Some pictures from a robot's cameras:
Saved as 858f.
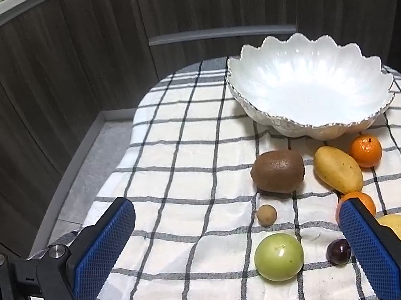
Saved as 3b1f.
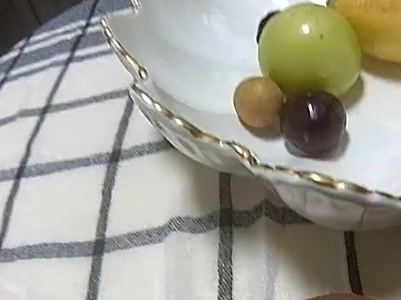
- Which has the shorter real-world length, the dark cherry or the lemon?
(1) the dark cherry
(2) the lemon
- (1)
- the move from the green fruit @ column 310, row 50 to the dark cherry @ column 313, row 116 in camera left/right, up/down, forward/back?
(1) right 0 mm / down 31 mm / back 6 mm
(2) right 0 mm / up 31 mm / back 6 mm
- (1)
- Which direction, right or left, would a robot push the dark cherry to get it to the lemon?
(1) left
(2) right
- (2)
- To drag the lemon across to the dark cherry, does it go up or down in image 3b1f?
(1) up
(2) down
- (2)
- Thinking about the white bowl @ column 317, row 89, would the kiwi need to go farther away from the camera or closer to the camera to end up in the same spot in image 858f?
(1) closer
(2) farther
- (2)
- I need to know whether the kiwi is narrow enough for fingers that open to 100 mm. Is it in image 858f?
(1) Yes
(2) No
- (1)
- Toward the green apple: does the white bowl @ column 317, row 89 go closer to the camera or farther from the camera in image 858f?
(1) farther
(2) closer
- (2)
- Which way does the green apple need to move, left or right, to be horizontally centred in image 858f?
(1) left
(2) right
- (1)
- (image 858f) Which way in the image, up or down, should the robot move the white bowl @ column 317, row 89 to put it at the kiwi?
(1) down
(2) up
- (1)
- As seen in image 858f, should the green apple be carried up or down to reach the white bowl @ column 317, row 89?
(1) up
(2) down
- (1)
